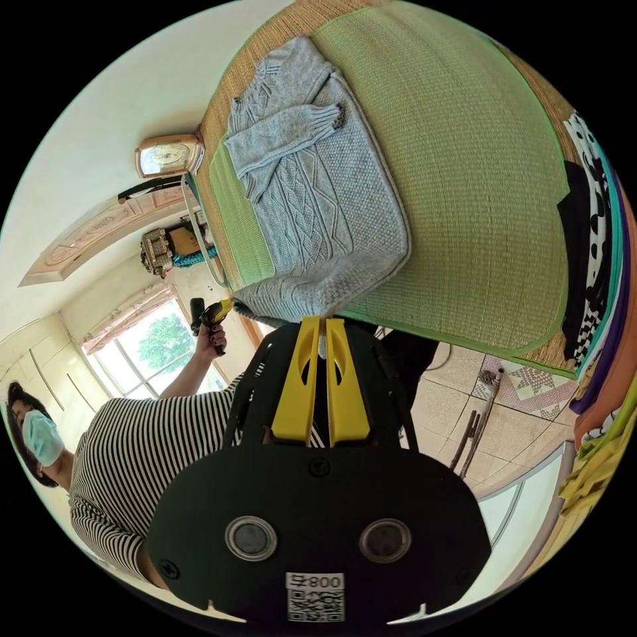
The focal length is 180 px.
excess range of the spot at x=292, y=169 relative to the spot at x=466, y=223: 14.4 centimeters
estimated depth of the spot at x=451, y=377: 86.0 centimeters
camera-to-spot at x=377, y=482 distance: 4.0 centimeters
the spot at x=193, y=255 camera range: 202.4 centimeters
